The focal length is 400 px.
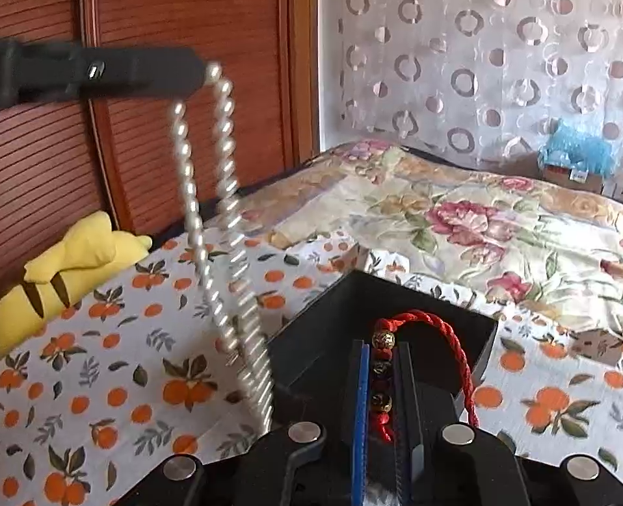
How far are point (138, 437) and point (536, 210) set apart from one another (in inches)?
47.03

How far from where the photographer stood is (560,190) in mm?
1149

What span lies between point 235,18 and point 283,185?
1.785ft

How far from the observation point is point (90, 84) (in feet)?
0.329

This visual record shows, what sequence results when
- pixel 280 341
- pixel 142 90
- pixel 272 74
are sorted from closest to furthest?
1. pixel 142 90
2. pixel 280 341
3. pixel 272 74

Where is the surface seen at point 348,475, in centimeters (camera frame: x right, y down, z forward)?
(0.6, 4.4, 7.0)

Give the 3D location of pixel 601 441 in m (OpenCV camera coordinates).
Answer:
(0.201, 0.139, 0.208)

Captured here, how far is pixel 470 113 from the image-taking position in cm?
185.4

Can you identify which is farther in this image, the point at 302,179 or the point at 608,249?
the point at 302,179

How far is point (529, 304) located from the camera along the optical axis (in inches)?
28.87

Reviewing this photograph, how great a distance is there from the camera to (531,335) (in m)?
0.644

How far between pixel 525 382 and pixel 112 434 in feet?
1.085

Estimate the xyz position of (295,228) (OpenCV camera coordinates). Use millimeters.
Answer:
(-41, -60, 1011)

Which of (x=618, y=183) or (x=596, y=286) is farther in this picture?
(x=618, y=183)

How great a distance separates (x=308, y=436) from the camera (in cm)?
7.7

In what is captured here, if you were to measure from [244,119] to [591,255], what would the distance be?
3.611ft

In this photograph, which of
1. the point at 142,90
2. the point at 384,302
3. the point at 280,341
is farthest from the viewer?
the point at 384,302

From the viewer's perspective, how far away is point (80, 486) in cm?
22.7

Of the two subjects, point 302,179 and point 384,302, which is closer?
point 384,302

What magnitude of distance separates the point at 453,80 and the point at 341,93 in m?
0.680

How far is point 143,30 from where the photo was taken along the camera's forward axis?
824mm

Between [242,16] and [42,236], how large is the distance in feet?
2.733

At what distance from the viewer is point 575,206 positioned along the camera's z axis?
3.492 feet
